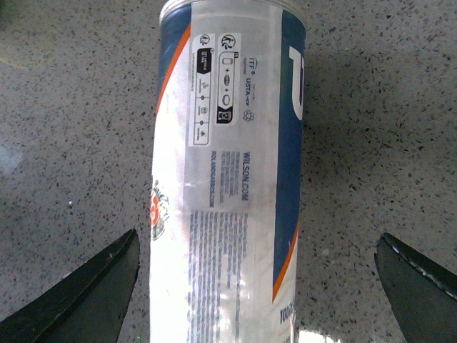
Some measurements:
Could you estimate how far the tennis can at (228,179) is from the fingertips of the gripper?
around 2.2 centimeters
